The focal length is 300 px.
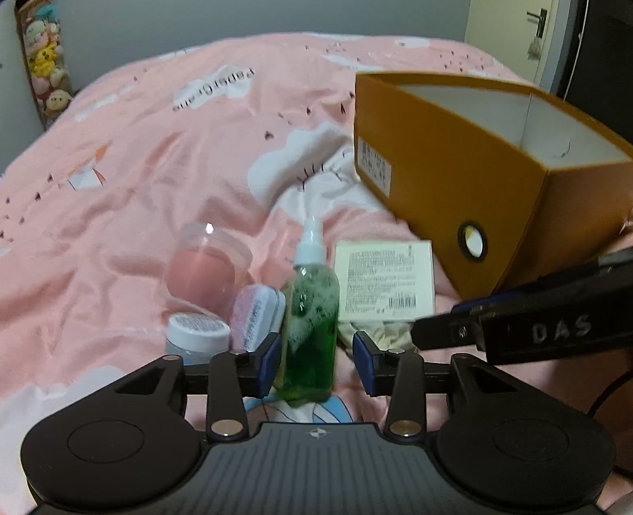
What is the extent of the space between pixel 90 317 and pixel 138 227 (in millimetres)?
93

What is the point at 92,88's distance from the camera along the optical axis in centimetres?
69.5

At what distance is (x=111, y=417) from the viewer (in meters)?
0.052

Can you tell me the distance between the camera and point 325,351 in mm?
163

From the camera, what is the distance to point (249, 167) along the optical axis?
284 mm

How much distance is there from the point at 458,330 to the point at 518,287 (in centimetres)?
6.5

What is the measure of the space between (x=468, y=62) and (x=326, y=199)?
98.1 centimetres

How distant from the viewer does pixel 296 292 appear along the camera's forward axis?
0.175 meters

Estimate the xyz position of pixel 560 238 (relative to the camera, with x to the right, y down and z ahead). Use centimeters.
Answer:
(15.5, -1.4, 14.6)

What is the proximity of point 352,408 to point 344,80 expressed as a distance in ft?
1.871

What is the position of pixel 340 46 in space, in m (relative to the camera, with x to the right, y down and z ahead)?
(0.079, -0.723, 0.854)

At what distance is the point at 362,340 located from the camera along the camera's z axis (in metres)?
0.130

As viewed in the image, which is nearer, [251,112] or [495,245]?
[495,245]

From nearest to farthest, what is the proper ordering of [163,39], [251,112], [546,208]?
[546,208]
[251,112]
[163,39]

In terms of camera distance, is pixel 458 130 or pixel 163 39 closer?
pixel 458 130

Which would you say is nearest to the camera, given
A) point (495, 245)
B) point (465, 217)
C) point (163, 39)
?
point (495, 245)

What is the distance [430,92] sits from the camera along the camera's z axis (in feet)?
0.929

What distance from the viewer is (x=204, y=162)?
28.9 cm

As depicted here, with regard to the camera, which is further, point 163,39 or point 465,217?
point 163,39

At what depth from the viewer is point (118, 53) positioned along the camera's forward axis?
1.275 metres

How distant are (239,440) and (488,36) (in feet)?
9.213

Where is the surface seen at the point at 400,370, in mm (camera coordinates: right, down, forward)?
(27, 36, 89)

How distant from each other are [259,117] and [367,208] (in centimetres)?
19.4
